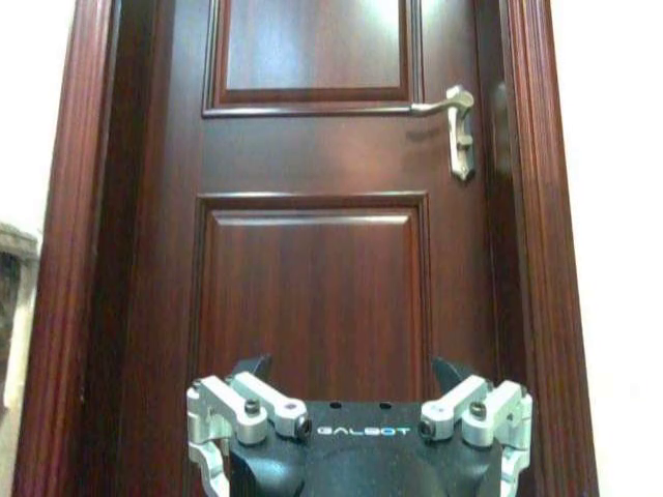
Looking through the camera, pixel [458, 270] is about 62 cm away.
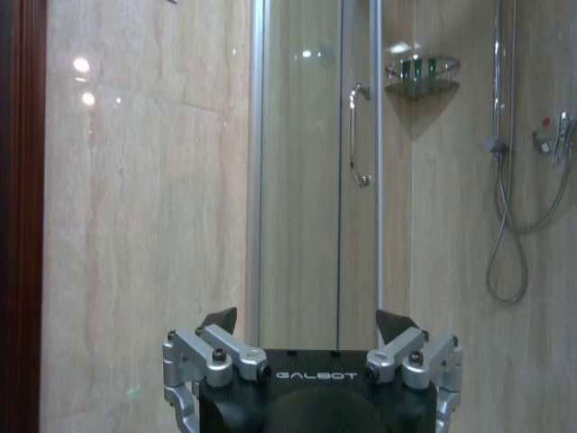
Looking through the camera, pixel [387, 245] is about 128 cm away.
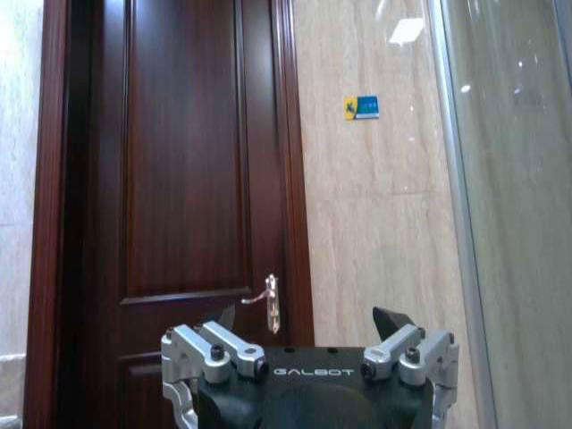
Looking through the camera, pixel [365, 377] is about 13 cm away.
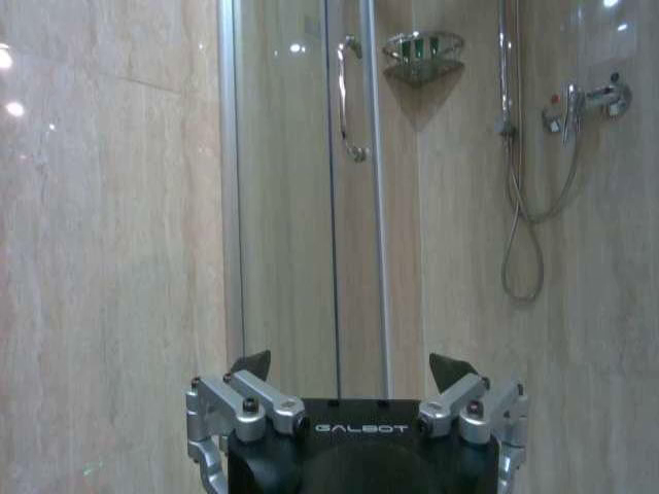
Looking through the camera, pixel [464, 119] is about 126 cm away.
